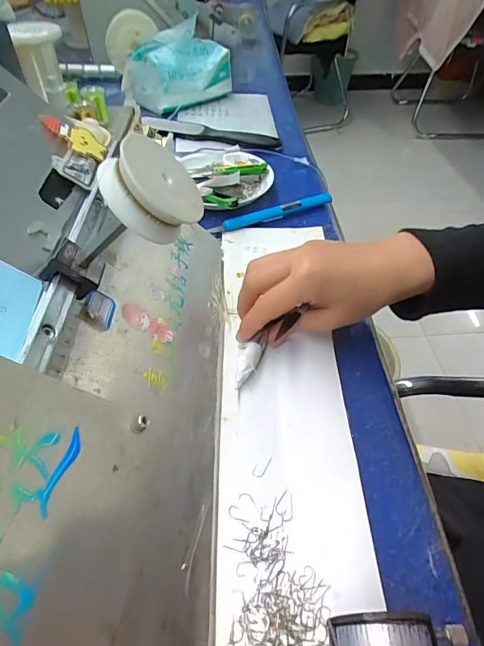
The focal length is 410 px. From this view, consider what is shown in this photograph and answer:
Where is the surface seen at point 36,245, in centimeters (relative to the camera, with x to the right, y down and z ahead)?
(-12.5, -4.7, 24.8)

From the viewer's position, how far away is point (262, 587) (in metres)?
0.231

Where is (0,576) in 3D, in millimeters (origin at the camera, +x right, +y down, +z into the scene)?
(-74, 77, 124)

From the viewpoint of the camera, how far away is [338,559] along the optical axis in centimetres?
24.1

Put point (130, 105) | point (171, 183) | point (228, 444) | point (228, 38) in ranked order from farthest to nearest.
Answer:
point (228, 38), point (130, 105), point (228, 444), point (171, 183)

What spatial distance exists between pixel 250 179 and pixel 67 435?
0.421 m

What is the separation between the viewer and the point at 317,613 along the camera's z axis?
22.3 cm

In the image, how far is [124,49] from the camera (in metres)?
0.720

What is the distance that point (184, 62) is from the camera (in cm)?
63.4

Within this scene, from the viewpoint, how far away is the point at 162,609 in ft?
0.648

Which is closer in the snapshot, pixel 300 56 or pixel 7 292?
pixel 7 292

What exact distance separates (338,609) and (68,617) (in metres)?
0.157

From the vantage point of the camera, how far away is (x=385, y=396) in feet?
1.050

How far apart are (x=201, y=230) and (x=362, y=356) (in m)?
0.197

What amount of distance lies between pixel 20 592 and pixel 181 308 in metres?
0.217

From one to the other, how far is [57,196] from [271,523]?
0.848 ft

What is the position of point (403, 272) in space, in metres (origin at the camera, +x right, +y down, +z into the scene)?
(0.120, -0.037, 0.301)

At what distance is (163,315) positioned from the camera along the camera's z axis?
302 millimetres

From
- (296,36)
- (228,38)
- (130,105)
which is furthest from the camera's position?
(296,36)

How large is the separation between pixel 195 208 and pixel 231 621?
8.69 inches

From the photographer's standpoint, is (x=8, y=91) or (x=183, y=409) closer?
(x=183, y=409)

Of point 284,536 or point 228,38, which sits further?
point 228,38

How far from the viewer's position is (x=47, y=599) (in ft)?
0.425
